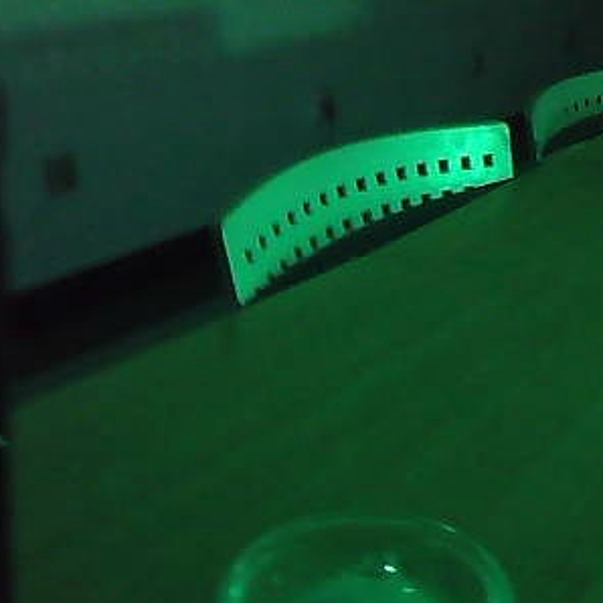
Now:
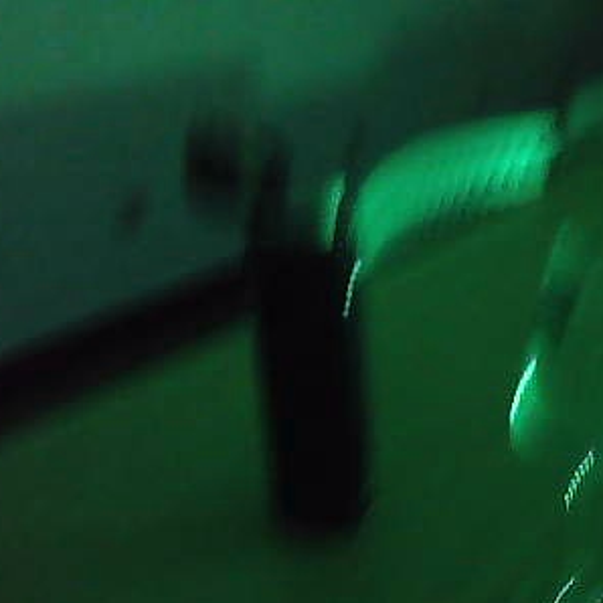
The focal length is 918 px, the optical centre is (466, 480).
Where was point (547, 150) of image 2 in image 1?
[503, 158]
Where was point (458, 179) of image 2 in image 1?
[385, 191]
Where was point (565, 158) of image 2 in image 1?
[524, 170]
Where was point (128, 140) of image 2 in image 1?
[58, 100]
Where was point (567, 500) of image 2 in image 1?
out of view
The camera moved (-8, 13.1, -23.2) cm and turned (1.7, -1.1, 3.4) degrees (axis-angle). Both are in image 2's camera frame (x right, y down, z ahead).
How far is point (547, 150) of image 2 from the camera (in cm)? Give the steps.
In image 1: (503, 158)
Lens distortion: small
With the camera's turn undone = (503, 158) rotated by (-1.7, 1.1, -3.4) degrees = (502, 186)
Parallax in x = 502 - 547 = -45 px
Pixels from centre = 502 - 466 = 36 px
Depth = (focal length * move right - pixels from centre * move ahead) / parallax = (918 * (-8) - 36 * (-23.2)) / (-45) = (-7344 - (-835.2)) / (-45) = -6508.8 / (-45) = 144.6 cm
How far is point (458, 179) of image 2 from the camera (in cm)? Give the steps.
In image 1: (385, 191)
Lens distortion: small
With the camera's turn undone = (385, 191) rotated by (-1.7, 1.1, -3.4) degrees = (387, 226)
Parallax in x = 387 - 458 = -71 px
Pixels from centre = 387 - 466 = -79 px
Depth = (focal length * move right - pixels from centre * move ahead) / parallax = (918 * (-8) - (-79) * (-23.2)) / (-71) = (-7344 - 1832.8) / (-71) = -9176.8 / (-71) = 129.3 cm
